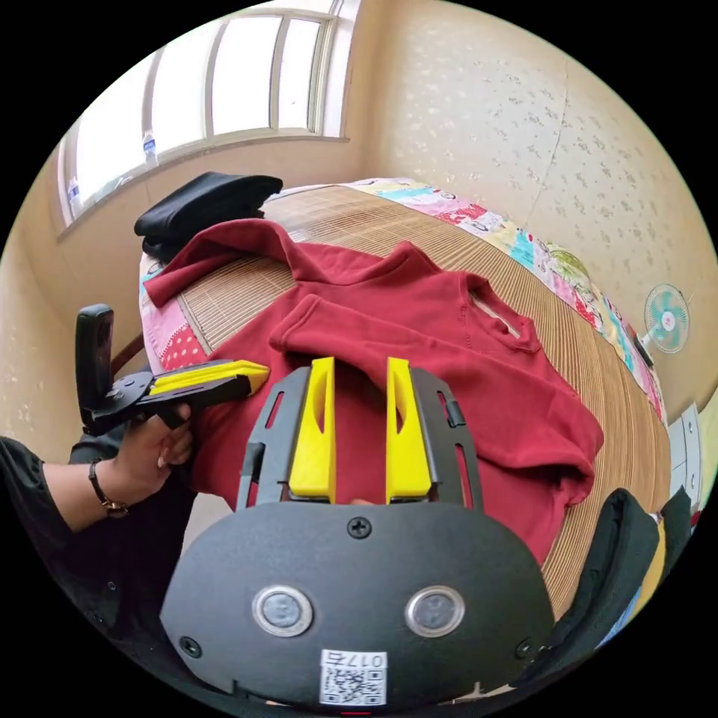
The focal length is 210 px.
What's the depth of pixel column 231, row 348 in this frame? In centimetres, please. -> 24.3 centimetres
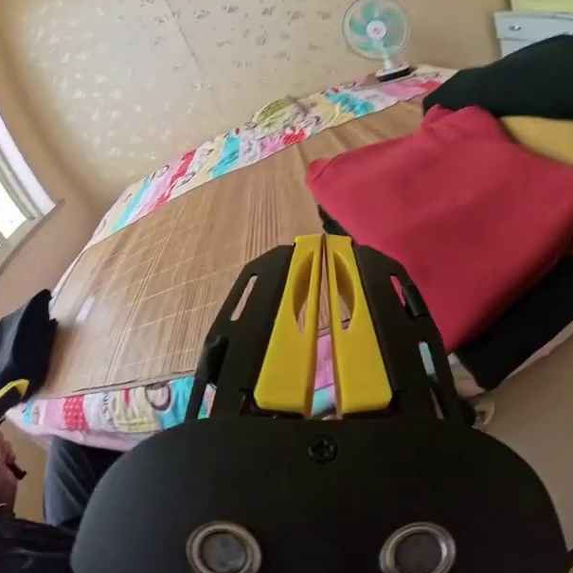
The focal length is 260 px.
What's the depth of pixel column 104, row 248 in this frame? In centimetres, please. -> 115.5 centimetres
